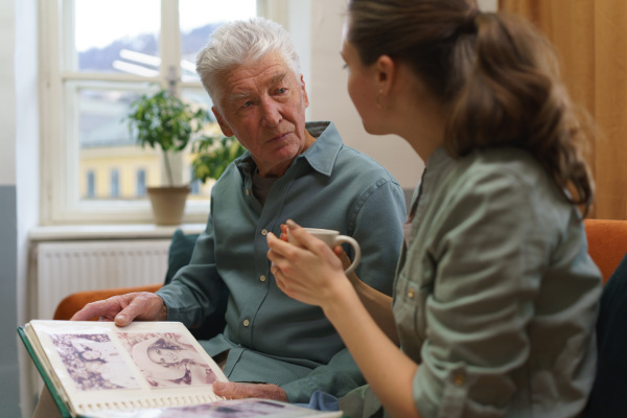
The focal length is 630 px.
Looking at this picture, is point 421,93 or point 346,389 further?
point 346,389

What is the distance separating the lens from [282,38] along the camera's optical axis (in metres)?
1.43

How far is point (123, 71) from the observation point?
9.96ft

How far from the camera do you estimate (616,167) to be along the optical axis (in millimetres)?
1902

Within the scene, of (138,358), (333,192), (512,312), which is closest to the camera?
(512,312)

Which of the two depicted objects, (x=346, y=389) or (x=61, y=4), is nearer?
(x=346, y=389)

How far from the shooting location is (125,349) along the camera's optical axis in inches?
42.9

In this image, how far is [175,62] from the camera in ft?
9.96

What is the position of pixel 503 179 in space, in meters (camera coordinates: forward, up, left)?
(0.73, 0.03, -0.22)

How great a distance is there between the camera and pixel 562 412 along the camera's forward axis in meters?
0.77

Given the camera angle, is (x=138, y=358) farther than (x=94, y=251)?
No

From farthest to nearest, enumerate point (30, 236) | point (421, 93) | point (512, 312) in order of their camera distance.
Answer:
point (30, 236)
point (421, 93)
point (512, 312)

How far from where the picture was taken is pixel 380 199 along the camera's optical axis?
1.30 meters

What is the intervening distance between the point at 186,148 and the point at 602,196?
1.92m

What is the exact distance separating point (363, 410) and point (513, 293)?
0.43 metres

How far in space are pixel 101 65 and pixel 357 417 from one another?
2493mm

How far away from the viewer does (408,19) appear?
82 cm

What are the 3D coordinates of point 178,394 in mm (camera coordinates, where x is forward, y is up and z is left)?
(987, -291, 212)

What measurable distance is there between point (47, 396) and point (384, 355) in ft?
2.26

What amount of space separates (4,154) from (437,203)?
2.12 meters

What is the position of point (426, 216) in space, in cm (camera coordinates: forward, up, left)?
(84, -1, -15)

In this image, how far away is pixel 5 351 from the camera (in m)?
2.43

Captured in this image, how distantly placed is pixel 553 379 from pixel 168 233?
221 centimetres
